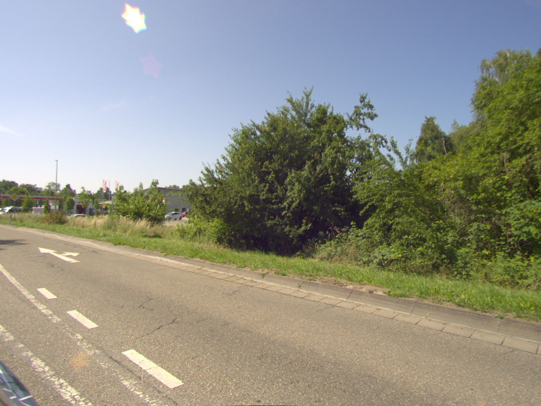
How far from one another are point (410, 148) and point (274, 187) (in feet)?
16.6

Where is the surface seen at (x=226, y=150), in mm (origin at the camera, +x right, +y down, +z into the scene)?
(-1901, -2191, 14535)

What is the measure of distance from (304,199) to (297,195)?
0.31 meters

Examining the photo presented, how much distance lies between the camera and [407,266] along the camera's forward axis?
8554 mm

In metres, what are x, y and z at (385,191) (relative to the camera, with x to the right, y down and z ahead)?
(3.20, -0.31, 9.42)

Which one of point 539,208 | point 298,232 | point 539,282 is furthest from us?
point 298,232

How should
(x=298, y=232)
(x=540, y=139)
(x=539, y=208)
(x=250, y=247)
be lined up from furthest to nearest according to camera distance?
(x=250, y=247) > (x=298, y=232) > (x=540, y=139) > (x=539, y=208)

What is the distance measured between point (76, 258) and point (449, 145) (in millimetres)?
54360

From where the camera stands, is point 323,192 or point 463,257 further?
point 323,192

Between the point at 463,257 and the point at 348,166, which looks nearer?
the point at 463,257

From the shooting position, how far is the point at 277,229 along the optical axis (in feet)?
37.7

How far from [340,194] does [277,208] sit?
2263mm

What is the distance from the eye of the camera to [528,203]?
8033mm

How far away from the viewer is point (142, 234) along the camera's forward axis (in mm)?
20292

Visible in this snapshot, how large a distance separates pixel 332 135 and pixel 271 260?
4.77 meters

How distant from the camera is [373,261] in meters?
9.36

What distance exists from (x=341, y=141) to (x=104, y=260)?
8.52m

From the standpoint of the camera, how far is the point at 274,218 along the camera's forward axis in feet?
39.6

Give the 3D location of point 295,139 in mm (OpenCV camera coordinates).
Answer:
(898, -2226, 12088)

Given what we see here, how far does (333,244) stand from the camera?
439 inches

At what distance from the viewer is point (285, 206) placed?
1120 cm

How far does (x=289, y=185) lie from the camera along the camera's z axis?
36.8ft

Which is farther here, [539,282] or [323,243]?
[323,243]
